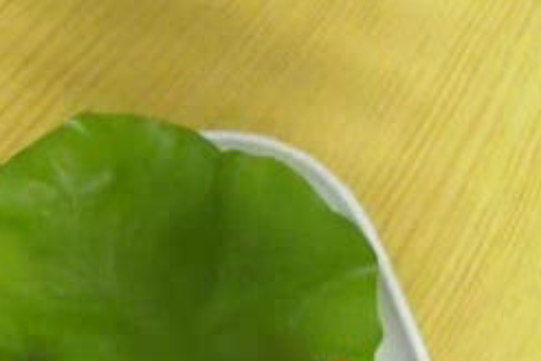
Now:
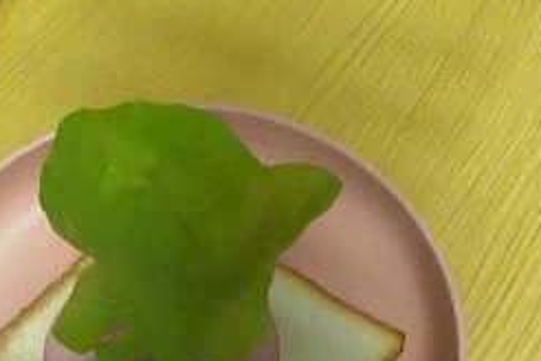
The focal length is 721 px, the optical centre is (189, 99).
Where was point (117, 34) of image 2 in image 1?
out of view
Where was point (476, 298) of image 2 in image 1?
out of view
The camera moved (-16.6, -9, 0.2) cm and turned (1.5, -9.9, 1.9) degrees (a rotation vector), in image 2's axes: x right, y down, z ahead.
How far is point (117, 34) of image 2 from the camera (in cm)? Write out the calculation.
Same point in image 1: out of view, so can't triangulate
Estimated depth ≈ 35.2 cm
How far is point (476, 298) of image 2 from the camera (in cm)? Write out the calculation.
Same point in image 1: out of view, so can't triangulate
Estimated depth ≈ 25.3 cm
